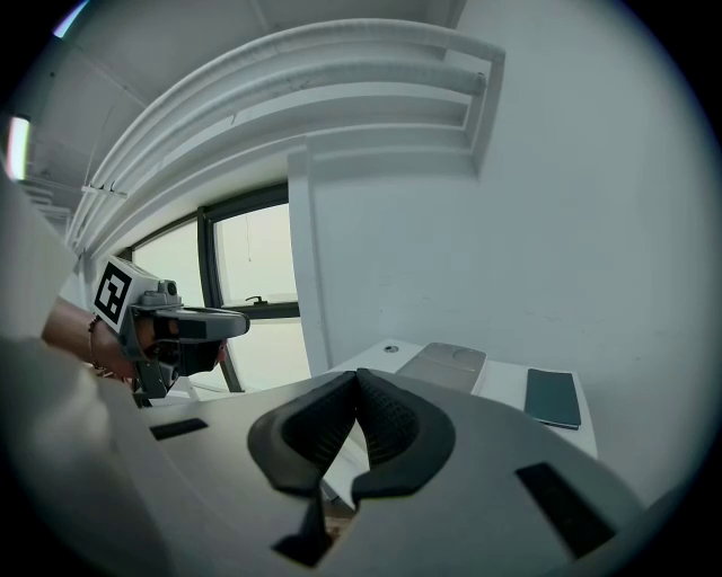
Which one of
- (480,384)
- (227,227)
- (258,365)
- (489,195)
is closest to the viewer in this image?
(480,384)

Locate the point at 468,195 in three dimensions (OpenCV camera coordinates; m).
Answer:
(0.577, -0.486, 0.760)

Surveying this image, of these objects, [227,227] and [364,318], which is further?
[227,227]

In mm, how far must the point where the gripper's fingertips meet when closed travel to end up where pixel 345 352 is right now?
832

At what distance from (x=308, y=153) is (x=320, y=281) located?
681 mm

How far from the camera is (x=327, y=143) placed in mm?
754

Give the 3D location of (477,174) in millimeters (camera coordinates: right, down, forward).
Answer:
(645, -619, 731)

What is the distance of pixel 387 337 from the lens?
33.89 inches

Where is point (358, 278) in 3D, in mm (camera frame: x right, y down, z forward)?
(-13, -35, 833)

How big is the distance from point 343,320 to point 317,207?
1.929ft

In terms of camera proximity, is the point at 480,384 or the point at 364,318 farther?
the point at 364,318

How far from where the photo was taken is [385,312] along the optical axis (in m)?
0.848

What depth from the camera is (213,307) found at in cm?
111.3

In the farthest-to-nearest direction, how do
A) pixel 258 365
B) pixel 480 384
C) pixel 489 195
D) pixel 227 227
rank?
pixel 258 365
pixel 227 227
pixel 489 195
pixel 480 384

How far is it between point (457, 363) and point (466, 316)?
51.3cm

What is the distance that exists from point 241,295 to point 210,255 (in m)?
0.425

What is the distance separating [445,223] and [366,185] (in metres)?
0.442

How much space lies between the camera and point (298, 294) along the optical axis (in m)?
0.811

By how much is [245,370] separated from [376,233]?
1.545 meters

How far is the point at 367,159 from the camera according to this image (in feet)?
2.501

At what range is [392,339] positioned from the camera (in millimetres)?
823

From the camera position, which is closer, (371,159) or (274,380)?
(371,159)

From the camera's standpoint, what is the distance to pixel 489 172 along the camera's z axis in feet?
2.106

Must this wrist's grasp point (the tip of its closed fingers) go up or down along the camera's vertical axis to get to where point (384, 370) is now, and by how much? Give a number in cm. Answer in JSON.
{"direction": "down", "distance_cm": 25.3}

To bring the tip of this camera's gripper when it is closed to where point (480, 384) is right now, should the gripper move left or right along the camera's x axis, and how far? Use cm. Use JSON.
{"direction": "right", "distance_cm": 33.2}

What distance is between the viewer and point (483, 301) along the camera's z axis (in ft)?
2.667

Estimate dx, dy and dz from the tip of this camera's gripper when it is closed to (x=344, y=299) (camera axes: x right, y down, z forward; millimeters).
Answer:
(-74, 13, 740)
